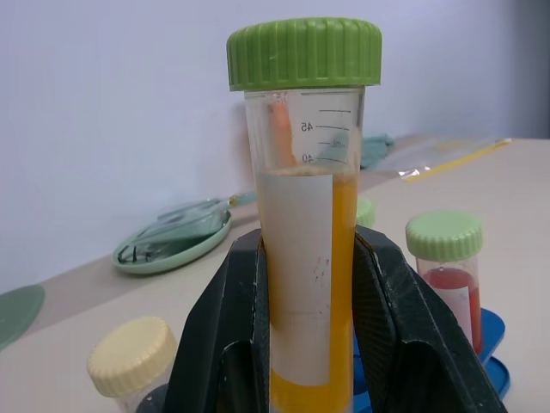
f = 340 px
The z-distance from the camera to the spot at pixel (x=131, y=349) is 15.2 cm.
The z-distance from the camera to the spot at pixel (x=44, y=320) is 44.0 cm.
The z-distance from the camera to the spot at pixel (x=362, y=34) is 6.6 cm.
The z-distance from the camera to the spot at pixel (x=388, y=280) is 6.8 cm.
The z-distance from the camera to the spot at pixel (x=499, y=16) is 88.7 cm.
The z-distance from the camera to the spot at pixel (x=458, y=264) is 15.8 cm.
